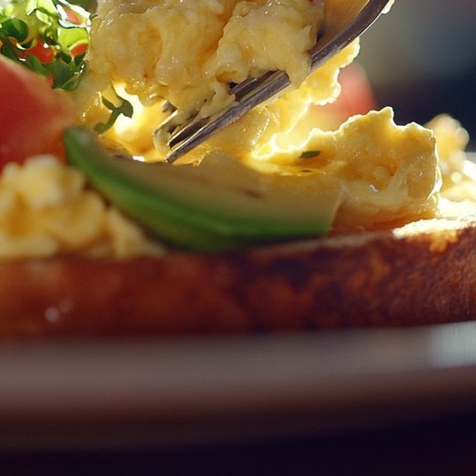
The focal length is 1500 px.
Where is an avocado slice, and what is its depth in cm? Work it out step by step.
Pixel: (205, 198)
Opposite edges: (70, 163), (331, 221)
Apparent size = sqrt((331 - 70)^2 + (221 - 163)^2) = 267 px
Actual size: about 3.7 cm
Depth = focal length * actual size / apparent size = 1500 * 3.7 / 267 = 20.8 cm
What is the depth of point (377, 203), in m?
0.23
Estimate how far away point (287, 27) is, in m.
0.23
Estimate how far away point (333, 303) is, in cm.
20.8
